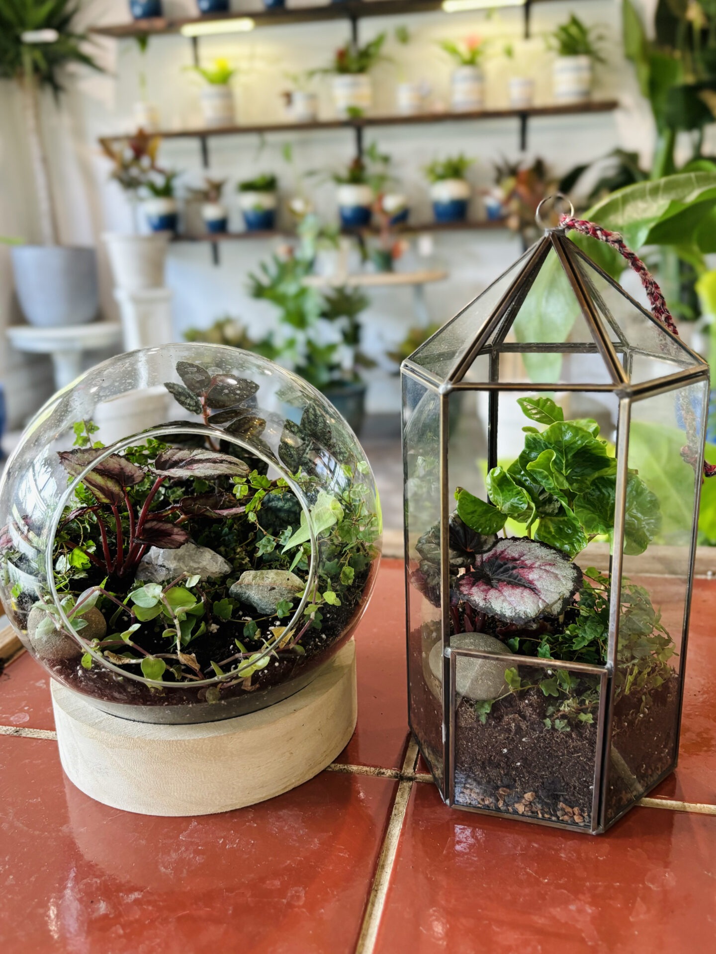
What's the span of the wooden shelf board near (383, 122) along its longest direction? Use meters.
about 1.72 metres
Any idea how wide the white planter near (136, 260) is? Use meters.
about 0.23 metres
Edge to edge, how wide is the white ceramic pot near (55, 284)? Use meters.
about 0.32 metres
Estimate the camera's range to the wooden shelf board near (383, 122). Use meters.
about 3.87 metres
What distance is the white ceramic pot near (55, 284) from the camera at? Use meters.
about 4.02 metres
